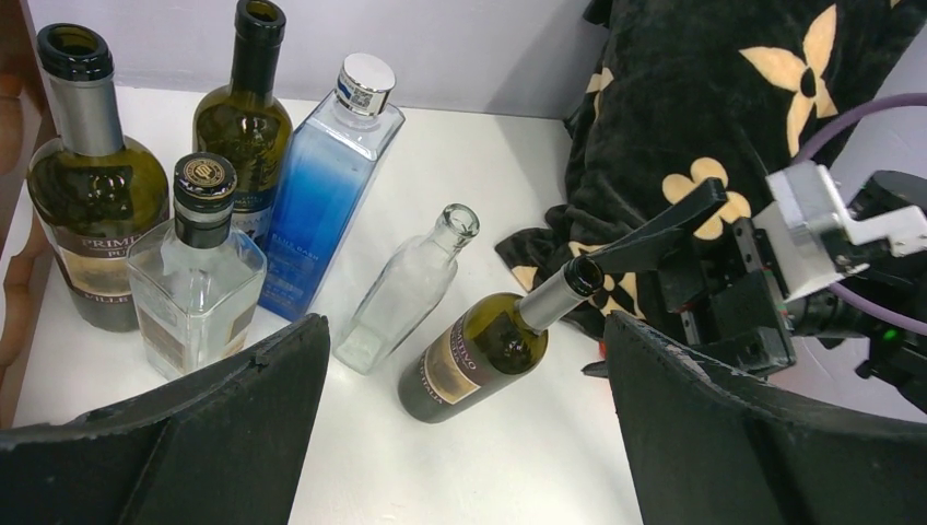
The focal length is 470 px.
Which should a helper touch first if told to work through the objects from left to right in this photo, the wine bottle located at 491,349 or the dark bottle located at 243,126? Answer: the dark bottle
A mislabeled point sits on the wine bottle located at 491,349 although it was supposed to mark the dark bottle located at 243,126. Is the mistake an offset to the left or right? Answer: right
